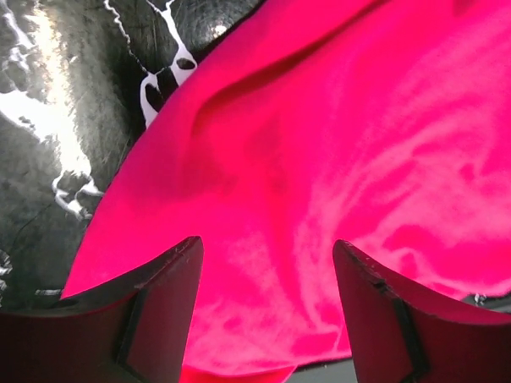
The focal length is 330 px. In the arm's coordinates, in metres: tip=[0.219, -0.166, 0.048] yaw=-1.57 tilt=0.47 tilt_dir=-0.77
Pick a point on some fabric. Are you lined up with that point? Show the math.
Fabric: at (375, 124)
Going straight down, the gripper lands at: (245, 207)
Error right in the image: about 0.070 m
Error up in the image: about 0.042 m
Image right, in the arm's axes = (cos(yaw), sin(yaw)) = (cos(-1.57), sin(-1.57)) = (0.001, -1.000)
Image up, in the arm's axes = (-sin(yaw), cos(yaw)) = (1.000, 0.001)
Move = error right * image right + error up * image up = 0.070 * (0.001, -1.000) + 0.042 * (1.000, 0.001) = (0.042, -0.070) m
Target = tip + move = (0.219, -0.166) + (0.042, -0.070) = (0.261, -0.236) m
Length of the move = sqrt(0.042^2 + (-0.070)^2) = 0.082 m
Lined up (within 0.02 m)? 0.082 >= 0.02, so no
